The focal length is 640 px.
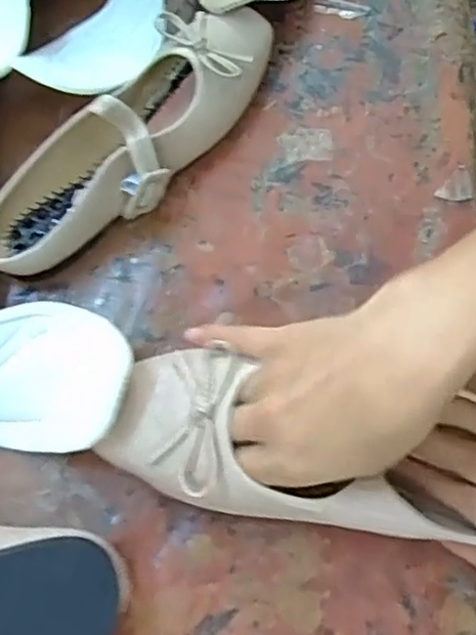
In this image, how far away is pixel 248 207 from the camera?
43.3 centimetres

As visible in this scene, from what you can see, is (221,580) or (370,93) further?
(370,93)

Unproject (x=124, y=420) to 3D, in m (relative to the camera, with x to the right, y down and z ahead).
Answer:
(-0.058, 0.048, 0.365)

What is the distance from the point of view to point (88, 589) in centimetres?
35.6

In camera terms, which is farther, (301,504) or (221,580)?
(221,580)

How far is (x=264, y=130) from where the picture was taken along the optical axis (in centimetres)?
44.8

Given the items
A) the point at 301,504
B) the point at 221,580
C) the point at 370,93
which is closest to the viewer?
the point at 301,504

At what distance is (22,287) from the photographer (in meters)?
0.434

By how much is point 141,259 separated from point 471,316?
0.227m

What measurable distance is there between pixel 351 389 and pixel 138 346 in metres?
0.162

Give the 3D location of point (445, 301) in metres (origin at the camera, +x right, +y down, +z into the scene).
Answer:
(0.090, -0.009, 0.281)

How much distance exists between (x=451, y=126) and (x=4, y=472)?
1.170 ft

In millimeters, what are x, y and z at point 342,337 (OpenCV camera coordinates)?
(48, 6, 304)

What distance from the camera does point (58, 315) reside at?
1.302 ft

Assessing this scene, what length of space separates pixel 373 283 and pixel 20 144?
0.878 ft

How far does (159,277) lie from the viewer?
0.428 metres

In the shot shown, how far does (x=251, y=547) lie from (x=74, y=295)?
0.180 metres

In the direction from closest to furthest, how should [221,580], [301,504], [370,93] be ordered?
[301,504] → [221,580] → [370,93]

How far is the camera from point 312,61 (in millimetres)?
463

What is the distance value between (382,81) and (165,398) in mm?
275

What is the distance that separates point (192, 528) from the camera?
38.6 cm

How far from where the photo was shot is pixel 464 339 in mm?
280
